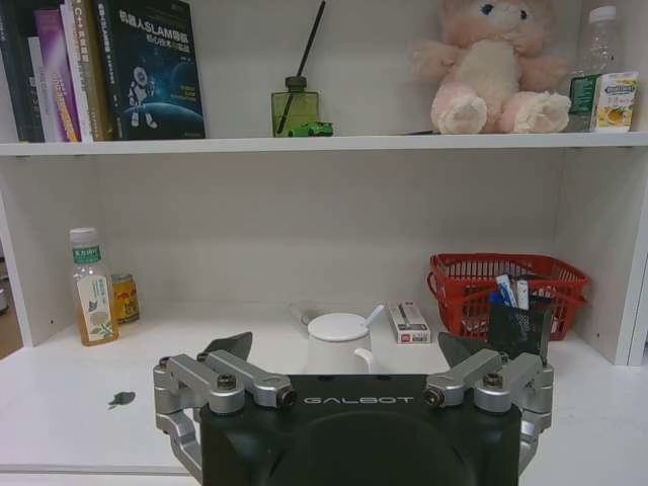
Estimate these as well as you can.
Estimate depth: the pink plush bear at 492,66. I need it in inches. Return JSON.
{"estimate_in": 24.9}
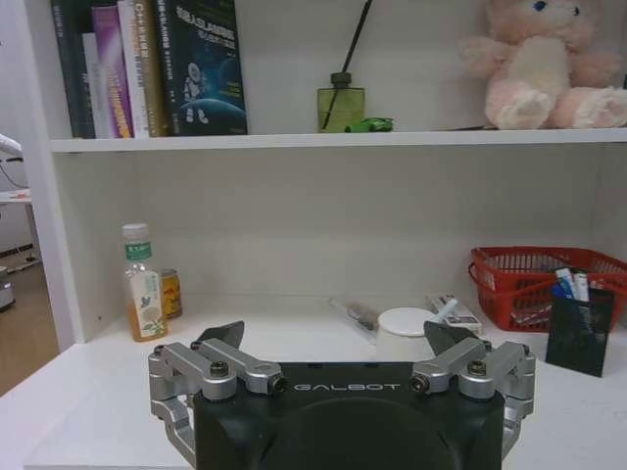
Estimate depth: the bottle at 143,297. I need it in inches. Return JSON.
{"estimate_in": 25.8}
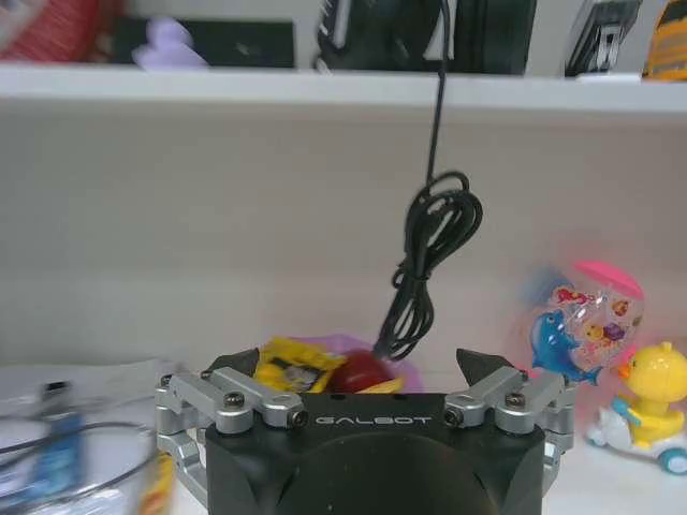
Estimate depth: the surface at 178,269. I need it in inches. Return JSON.
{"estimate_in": 21.2}
